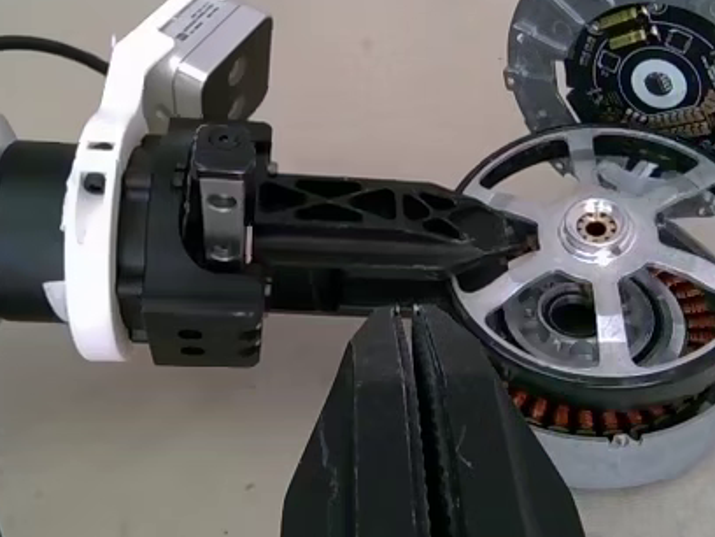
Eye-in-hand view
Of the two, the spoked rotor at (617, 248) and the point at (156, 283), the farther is the spoked rotor at (617, 248).
